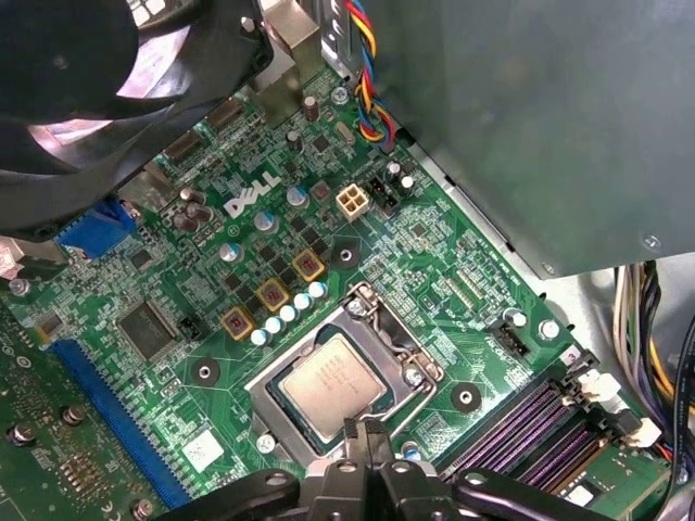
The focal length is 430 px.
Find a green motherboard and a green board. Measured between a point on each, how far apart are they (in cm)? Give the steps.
Green motherboard: pixel (165, 312), depth ≈ 17.9 cm
Green board: pixel (430, 265), depth ≈ 18.0 cm
Offset across the image ≈ 11.3 cm
Depth offset = 18.0 − 17.9 = 0.1 cm
Straight-line distance = √(offset across the image² + depth offset²) = √(11.3² + 0.1²) = 11.3 cm
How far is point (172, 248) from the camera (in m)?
0.183
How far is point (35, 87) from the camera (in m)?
0.089
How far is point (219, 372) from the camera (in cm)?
17.6
